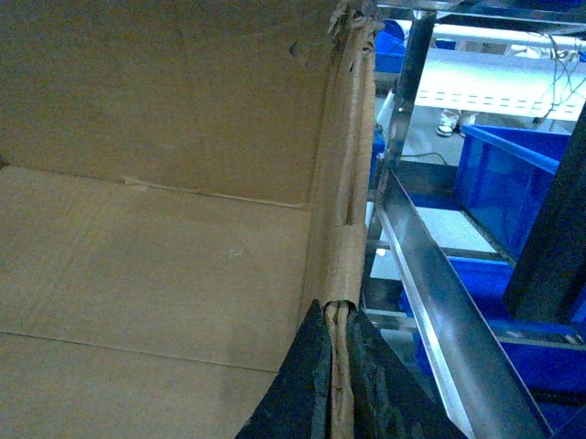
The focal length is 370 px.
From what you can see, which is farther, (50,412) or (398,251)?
(398,251)

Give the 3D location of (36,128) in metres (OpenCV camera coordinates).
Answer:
(-0.210, -0.078, 0.290)

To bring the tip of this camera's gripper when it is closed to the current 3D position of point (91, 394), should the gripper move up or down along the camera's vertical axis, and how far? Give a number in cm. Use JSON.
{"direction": "down", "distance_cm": 8.3}

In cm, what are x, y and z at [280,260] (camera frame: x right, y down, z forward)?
(-1.5, 2.7, 29.4)

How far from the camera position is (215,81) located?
23.4cm

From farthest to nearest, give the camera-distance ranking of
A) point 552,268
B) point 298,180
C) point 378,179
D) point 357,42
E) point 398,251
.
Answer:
1. point 378,179
2. point 398,251
3. point 552,268
4. point 298,180
5. point 357,42

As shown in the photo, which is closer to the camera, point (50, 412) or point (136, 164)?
point (50, 412)

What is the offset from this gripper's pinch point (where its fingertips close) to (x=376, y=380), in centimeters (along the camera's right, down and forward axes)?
(0.6, 0.7, -3.1)

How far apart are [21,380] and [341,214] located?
24.7 cm

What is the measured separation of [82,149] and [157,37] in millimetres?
137

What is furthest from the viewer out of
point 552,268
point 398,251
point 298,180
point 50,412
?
point 398,251

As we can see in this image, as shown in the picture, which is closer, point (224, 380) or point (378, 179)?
point (224, 380)

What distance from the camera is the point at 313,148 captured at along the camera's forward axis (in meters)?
0.27

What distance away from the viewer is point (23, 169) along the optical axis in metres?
0.33

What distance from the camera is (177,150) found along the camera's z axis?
0.29 m

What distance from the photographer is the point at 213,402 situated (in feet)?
0.75

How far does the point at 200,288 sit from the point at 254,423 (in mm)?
226

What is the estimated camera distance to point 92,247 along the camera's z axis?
0.29 m

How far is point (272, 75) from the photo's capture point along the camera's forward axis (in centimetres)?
22.6

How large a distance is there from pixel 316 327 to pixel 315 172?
21.1 centimetres

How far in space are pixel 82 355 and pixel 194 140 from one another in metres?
0.17

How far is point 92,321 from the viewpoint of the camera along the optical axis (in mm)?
257

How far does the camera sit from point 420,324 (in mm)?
490

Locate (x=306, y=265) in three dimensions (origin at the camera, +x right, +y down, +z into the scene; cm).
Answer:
(0.5, 3.1, 29.1)

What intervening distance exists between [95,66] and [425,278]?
46.3 centimetres

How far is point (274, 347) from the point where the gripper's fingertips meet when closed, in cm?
16.4

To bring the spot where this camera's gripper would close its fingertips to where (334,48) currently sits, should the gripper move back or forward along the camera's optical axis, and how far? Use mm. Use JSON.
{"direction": "forward", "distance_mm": 106}
